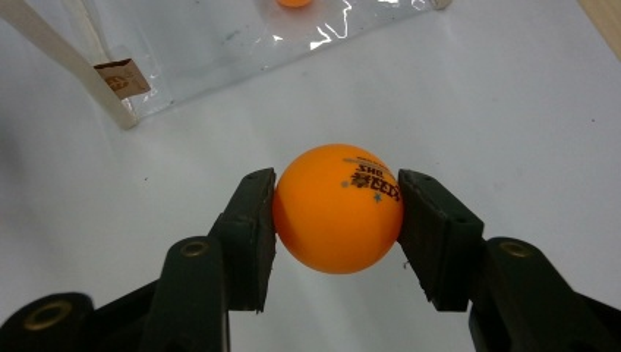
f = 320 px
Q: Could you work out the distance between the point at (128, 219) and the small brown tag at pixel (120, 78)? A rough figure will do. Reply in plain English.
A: The estimated distance from the small brown tag at pixel (120, 78) to the point at (128, 219) is 3 inches.
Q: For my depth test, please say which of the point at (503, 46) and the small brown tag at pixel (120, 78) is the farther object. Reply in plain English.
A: Of the two, the point at (503, 46) and the small brown tag at pixel (120, 78), the farther is the point at (503, 46).
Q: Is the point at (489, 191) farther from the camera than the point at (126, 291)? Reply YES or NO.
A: YES
